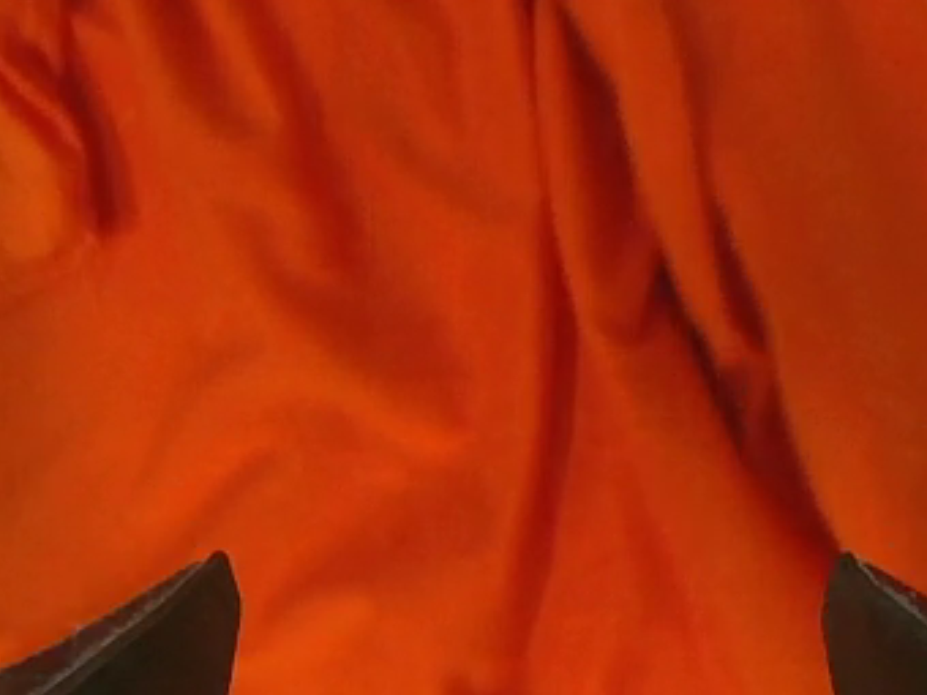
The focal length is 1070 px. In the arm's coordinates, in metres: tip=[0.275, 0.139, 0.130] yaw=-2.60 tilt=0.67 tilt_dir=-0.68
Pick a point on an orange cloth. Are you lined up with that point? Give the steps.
Orange cloth: pixel (475, 205)
Going straight down, the gripper lands at: (657, 418)
Offset right in the image ≈ -0.044 m
Offset up in the image ≈ 0.050 m
Image right, in the arm's axes = (cos(yaw), sin(yaw)) = (cos(-2.60), sin(-2.60)) = (-0.857, -0.516)
Image up, in the arm's axes = (-sin(yaw), cos(yaw)) = (0.516, -0.857)
Move = offset right × image right + offset up × image up = -0.044 × (-0.857, -0.516) + 0.050 × (0.516, -0.857) = (0.064, -0.020) m
Target = tip + move = (0.275, 0.139) + (0.064, -0.020) = (0.339, 0.119) m
Distance to move = √(0.064² + (-0.020)²) = 0.067 m
Lined up (within 0.02 m)? 0.067 ≥ 0.02, so no
